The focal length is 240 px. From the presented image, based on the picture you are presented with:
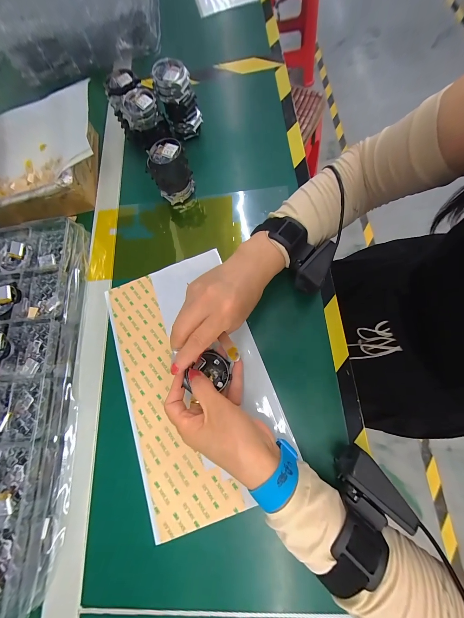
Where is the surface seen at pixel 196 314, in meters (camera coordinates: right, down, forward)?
(-0.031, 0.005, 0.214)

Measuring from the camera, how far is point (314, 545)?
6.93 inches

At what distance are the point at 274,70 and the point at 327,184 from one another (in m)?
0.353

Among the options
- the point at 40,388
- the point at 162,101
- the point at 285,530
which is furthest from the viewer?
the point at 162,101

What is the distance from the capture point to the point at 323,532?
179mm

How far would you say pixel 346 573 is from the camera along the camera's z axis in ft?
0.570

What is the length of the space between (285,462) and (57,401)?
270mm

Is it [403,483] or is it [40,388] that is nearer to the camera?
[40,388]

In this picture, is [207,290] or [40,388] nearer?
[207,290]

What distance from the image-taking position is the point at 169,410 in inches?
9.16

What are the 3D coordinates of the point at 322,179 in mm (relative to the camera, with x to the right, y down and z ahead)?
(107, -153, 285)

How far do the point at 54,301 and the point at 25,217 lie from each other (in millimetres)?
174

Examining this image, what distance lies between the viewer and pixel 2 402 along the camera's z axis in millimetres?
281

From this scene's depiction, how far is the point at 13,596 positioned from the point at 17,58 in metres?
0.832

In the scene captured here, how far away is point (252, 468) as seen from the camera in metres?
0.189

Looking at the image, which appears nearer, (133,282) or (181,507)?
(181,507)

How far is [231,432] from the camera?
0.194 m

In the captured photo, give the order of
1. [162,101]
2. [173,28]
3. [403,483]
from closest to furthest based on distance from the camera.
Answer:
[162,101] < [173,28] < [403,483]

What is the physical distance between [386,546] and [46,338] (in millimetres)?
395

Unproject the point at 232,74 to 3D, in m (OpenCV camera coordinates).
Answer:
(0.002, -0.449, 0.462)

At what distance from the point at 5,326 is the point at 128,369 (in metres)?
0.169

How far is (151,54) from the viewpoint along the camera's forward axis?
47.7 cm

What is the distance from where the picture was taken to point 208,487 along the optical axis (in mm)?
255
